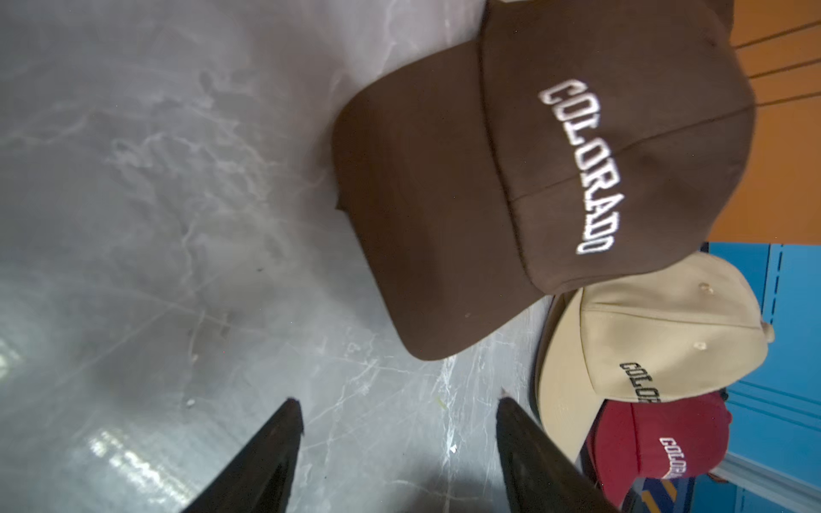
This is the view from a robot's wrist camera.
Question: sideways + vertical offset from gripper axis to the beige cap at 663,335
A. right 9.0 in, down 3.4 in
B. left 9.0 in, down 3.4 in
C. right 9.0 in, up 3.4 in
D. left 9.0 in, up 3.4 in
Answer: A.

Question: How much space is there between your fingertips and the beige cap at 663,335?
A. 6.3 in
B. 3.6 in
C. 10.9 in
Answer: C.

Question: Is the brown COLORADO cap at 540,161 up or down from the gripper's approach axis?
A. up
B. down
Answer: A.

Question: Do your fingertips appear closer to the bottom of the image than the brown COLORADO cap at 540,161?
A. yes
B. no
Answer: A.

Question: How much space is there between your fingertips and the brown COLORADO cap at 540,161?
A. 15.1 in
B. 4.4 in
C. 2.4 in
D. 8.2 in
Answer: B.

